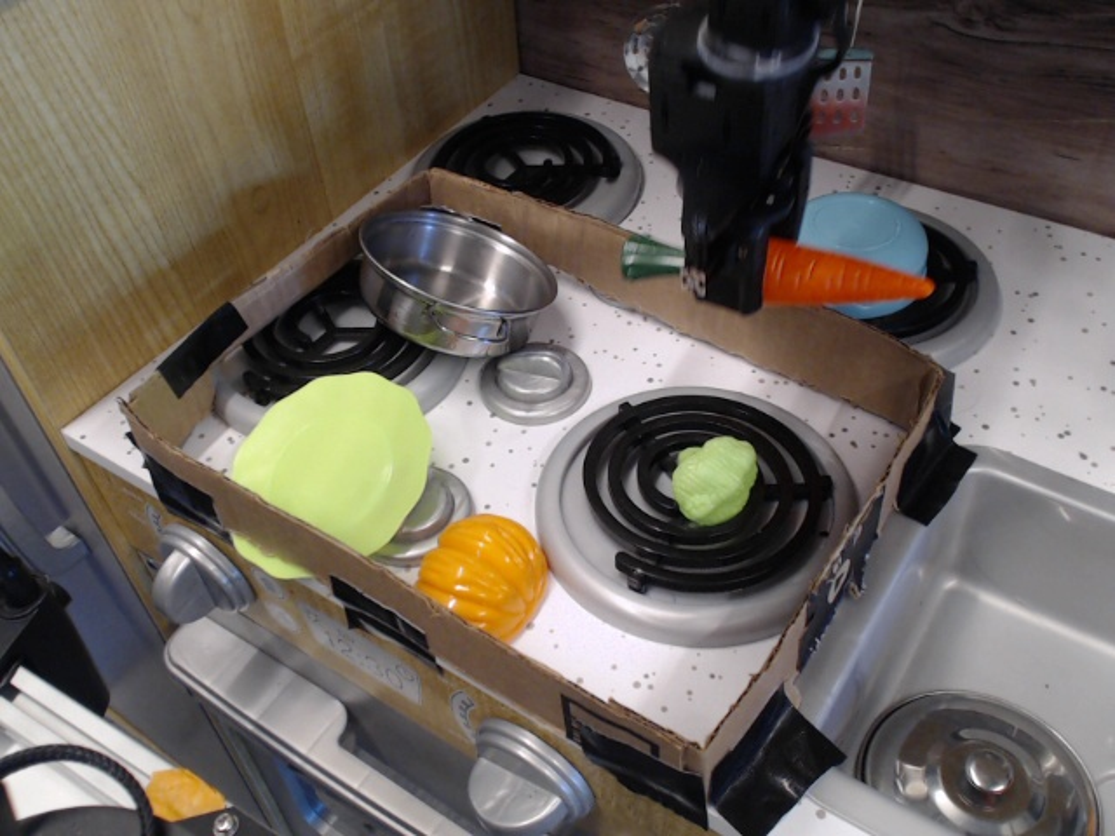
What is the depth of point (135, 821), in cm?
27.1
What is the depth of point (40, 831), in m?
0.27
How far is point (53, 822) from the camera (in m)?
0.27
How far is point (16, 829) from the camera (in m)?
0.27
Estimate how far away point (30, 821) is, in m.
0.27
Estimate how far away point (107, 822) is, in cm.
27.1
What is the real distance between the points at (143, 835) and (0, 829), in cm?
8.4
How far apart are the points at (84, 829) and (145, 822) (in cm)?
1.6
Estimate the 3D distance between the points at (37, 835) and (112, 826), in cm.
1.9
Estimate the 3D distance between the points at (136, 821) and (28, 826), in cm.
2.8
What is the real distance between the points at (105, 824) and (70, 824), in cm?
0.9
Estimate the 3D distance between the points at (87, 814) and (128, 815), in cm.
1.1
